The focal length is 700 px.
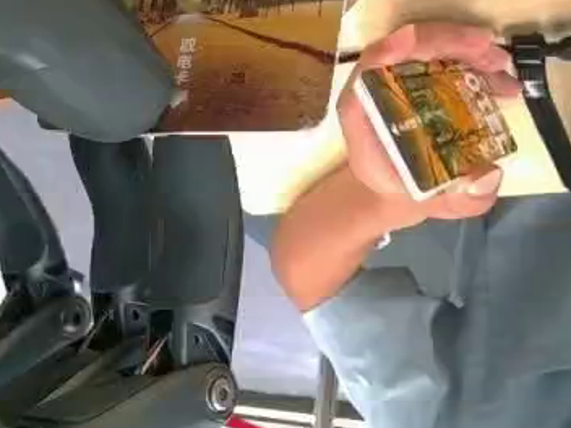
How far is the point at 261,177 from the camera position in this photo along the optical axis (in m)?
0.64

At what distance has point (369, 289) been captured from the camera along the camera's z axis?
71.5 centimetres

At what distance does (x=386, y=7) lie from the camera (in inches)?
16.28

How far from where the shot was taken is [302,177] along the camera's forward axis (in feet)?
2.06

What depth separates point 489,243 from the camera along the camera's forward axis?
849 millimetres

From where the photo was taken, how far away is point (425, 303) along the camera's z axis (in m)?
0.74
